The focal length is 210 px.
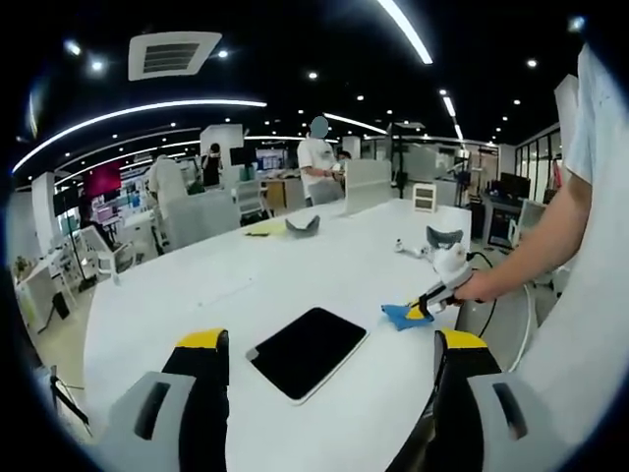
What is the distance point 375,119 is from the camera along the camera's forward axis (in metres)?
5.26

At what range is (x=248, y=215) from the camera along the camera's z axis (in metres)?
3.18

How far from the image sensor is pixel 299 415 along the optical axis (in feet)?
0.82

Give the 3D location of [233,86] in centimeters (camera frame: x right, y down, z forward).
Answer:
(-188.8, -312.1, 302.1)

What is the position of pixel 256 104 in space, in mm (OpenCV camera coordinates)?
(-1681, -3220, 3960)

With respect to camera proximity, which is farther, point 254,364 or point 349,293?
point 349,293

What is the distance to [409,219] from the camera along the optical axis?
128.4 cm

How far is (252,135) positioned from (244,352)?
6.48 m

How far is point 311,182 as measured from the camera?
5.953ft

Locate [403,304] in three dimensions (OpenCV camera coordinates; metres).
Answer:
(0.206, 0.171, 0.519)

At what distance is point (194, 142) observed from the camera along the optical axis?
16.819ft

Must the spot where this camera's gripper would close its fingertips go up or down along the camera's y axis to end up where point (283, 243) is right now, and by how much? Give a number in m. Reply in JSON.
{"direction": "up", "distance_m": 0.039}

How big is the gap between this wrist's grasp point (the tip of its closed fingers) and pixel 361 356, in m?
0.32

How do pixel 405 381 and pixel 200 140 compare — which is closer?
pixel 405 381

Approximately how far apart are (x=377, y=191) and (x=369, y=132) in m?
4.78

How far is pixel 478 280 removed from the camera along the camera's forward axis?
0.33 m

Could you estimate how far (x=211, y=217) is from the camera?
1.13m

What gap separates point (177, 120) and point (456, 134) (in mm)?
7820

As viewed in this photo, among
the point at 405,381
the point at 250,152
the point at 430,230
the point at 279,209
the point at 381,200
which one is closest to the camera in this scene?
the point at 405,381

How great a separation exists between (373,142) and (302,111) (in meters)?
2.18

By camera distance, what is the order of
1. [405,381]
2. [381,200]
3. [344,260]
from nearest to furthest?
[405,381], [344,260], [381,200]

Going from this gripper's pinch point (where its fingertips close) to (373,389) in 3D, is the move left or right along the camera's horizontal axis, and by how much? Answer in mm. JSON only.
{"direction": "right", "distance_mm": 86}

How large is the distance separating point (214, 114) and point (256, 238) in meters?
5.41

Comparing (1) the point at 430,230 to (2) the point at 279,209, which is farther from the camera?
(2) the point at 279,209

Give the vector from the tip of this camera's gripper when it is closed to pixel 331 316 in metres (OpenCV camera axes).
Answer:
(0.014, 0.134, 0.365)

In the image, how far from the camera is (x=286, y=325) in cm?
46.4

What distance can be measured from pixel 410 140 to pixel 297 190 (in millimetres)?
3487
